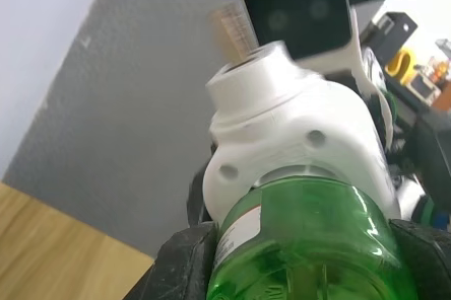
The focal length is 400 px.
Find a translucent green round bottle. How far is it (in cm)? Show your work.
Location: (312, 297)
Endpoints: (210, 282), (412, 282)
Span in pixels = 412 - 210 = 202 px
Actual span ≈ 3.9 cm
Distance = focal length × actual span / span in pixels = 400 × 3.9 / 202 = 7.7 cm
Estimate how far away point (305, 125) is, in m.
0.107
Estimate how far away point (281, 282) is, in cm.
7.8
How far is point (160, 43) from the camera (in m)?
0.628
